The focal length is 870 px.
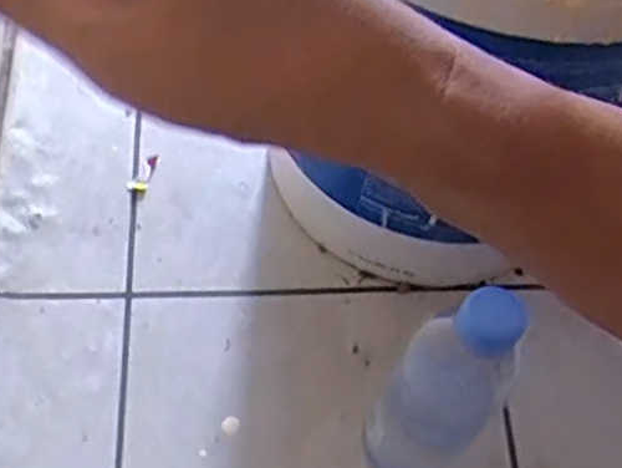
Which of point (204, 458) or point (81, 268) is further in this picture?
point (81, 268)

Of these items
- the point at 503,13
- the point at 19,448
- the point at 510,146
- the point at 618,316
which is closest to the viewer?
the point at 510,146

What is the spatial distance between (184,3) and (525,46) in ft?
0.906

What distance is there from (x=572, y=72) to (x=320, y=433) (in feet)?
1.039

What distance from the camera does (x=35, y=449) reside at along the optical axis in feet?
1.997

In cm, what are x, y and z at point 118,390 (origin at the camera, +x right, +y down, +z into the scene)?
(-14.2, 11.5, 63.7)

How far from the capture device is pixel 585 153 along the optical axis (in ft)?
0.798

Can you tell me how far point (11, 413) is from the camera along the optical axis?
2.026ft

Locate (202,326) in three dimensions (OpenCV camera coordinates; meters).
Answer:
(-0.084, 0.072, 0.670)

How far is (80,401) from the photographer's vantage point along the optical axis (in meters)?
0.631

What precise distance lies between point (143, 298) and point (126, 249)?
0.155 ft

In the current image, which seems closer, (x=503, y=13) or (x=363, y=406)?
(x=503, y=13)

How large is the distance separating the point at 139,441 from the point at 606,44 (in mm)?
407

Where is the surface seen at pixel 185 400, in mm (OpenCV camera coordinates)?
(-92, 122, 638)

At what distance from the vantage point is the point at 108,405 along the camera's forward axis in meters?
0.631

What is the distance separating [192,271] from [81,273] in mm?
88

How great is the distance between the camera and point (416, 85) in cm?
21.1

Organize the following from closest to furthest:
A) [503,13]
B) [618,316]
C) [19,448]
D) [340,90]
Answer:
[340,90] → [618,316] → [503,13] → [19,448]

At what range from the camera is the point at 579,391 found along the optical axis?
0.616m

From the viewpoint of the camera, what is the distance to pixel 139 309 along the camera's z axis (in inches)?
26.59

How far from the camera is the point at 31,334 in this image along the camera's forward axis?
0.652 meters

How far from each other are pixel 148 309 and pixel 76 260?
0.246 feet

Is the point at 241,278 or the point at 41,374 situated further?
the point at 241,278
